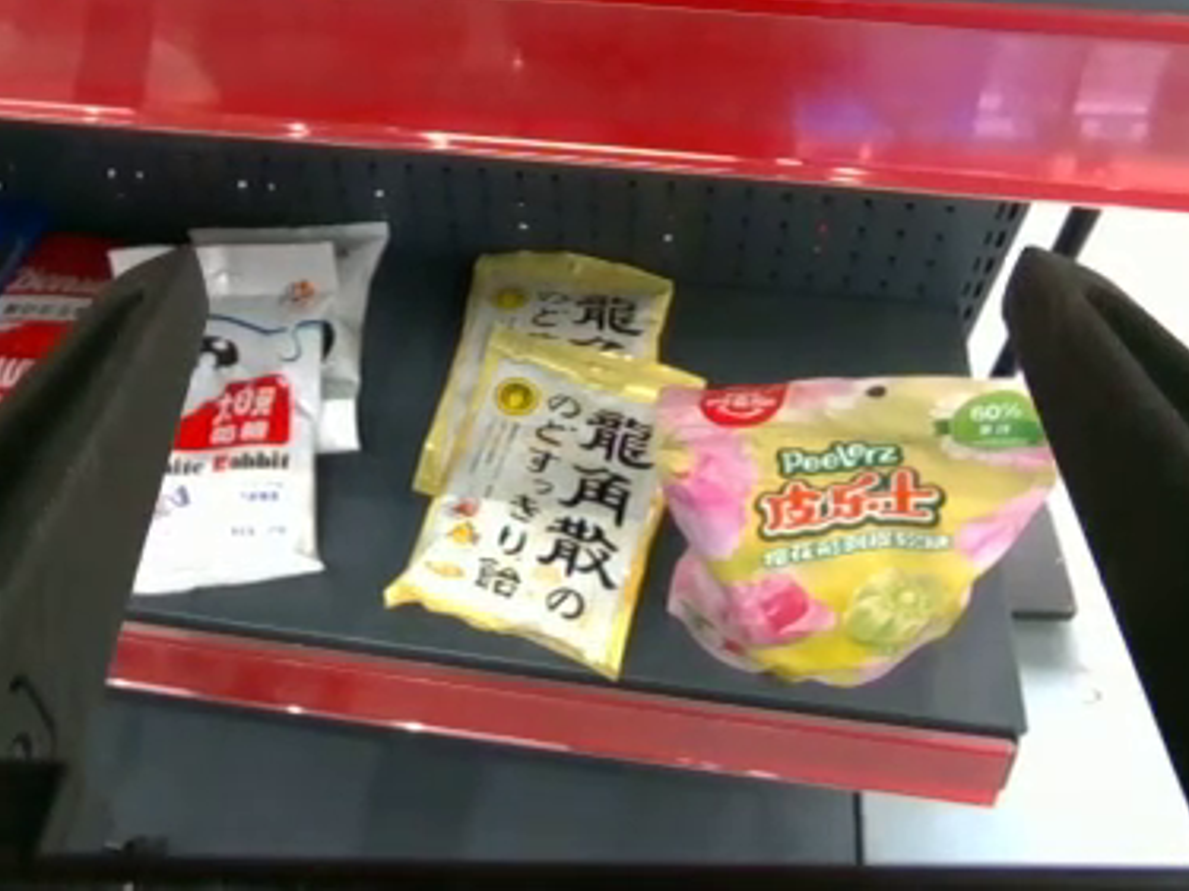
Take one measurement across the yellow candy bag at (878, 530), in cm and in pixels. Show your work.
Physical span ≈ 14.8 cm
Edges: (686, 538), (1022, 525)
Apparent span = √((1022 - 686)² + (538 - 525)²) = 336 px
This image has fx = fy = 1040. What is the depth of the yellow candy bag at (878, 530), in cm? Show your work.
Depth = focal length × physical span / apparent span = 1040 × 14.8 / 336 = 45.8 cm
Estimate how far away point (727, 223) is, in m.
0.693
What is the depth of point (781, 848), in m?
0.858
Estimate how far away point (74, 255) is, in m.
0.743
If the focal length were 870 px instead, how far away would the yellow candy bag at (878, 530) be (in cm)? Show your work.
Depth = focal length × physical span / apparent span = 870 × 14.8 / 336 = 38.3 cm
